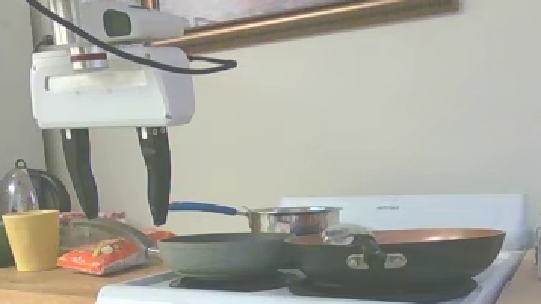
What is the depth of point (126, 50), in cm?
54.8
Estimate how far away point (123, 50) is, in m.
0.549
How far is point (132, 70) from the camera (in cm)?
56.6
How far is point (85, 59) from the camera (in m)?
0.572
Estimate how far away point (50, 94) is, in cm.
62.6
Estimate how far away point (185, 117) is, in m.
0.567
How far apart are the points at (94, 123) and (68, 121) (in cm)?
3.7
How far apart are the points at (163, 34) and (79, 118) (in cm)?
13.5
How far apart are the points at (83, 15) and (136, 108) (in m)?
0.093
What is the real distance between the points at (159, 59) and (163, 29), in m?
0.033
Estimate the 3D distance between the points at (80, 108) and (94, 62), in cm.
5.7
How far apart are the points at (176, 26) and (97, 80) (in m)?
0.098
